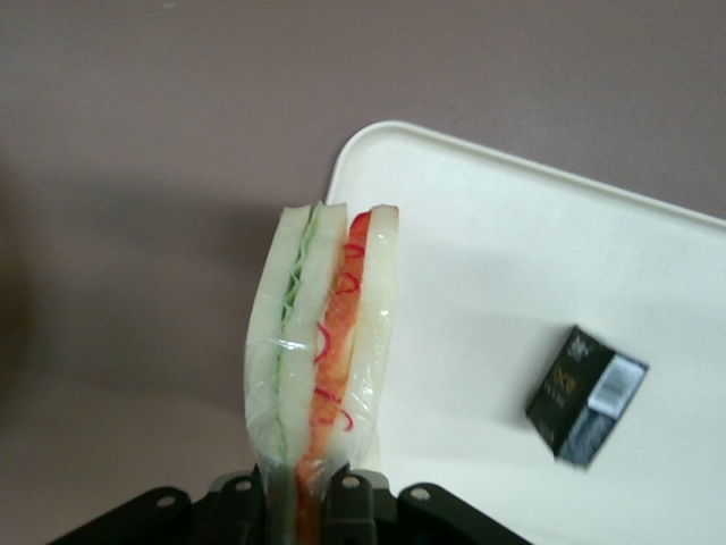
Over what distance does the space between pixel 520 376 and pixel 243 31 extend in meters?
0.29

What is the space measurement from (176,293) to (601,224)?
0.29m

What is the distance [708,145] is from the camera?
277 millimetres

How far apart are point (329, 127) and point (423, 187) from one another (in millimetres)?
71

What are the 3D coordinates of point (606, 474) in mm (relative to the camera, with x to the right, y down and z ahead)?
(174, 142, 317)

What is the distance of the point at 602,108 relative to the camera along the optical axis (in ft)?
0.90

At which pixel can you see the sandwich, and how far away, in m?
(323, 341), 0.136 m

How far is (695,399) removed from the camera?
30.6cm

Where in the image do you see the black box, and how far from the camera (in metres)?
(584, 394), 0.254 metres

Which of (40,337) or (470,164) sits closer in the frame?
(470,164)

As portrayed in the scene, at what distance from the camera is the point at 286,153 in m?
0.28

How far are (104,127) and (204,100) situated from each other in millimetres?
67

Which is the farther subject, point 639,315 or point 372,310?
point 639,315

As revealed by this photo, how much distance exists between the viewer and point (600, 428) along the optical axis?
0.25 metres

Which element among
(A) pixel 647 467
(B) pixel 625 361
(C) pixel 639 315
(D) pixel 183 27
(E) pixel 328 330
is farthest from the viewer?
(A) pixel 647 467

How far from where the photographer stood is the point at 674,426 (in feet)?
1.02

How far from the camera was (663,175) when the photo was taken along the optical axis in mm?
280

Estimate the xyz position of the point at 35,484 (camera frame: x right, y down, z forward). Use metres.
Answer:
(-0.244, 0.152, 0.324)

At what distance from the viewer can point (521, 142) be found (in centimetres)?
27.8

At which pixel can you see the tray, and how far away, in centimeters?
(499, 273), 29.1 centimeters
